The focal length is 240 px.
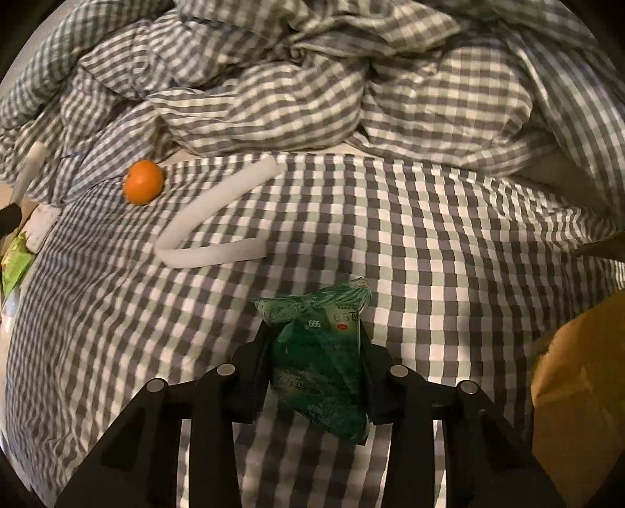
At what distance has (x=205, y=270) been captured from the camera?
170 millimetres

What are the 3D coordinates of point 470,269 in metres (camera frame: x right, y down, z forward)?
(0.115, 0.005, 0.150)

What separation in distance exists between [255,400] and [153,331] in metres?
0.12

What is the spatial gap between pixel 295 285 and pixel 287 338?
6.6 cm

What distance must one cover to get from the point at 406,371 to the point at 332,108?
0.739 ft

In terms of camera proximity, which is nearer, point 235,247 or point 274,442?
point 274,442

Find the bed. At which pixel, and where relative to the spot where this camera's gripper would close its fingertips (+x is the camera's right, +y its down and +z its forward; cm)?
(430, 242), offset (8.7, -5.1, 3.7)

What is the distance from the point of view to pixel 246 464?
9.5 cm

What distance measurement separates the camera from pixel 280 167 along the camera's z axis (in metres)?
0.22

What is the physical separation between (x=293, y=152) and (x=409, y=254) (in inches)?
5.97

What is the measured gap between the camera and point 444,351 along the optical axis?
0.12 metres

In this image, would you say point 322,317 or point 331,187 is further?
point 331,187

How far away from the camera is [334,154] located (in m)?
0.22

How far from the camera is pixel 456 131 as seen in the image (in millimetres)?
171

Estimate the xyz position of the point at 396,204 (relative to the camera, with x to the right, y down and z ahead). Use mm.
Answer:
(68, -48, 186)

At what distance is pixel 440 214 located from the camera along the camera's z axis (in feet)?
0.59

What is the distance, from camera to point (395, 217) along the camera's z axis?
18.0 cm
